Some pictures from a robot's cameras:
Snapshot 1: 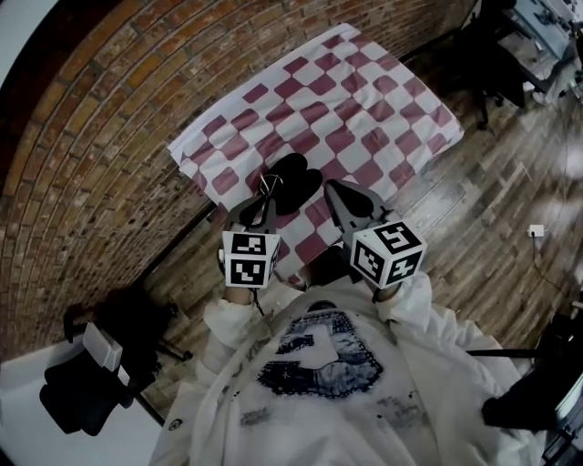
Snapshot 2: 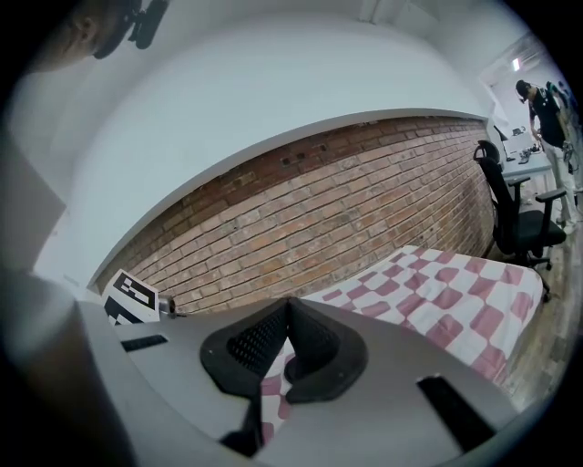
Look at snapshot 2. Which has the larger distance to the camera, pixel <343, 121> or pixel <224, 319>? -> Pixel <343, 121> is further away.
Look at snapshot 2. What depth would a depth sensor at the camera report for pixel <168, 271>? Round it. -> Depth: 0.61 metres.
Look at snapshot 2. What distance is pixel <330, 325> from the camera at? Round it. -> It's about 0.06 metres away.
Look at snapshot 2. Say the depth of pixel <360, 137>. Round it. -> Approximately 0.59 metres.
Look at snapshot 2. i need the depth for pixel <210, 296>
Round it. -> About 0.61 metres from the camera.
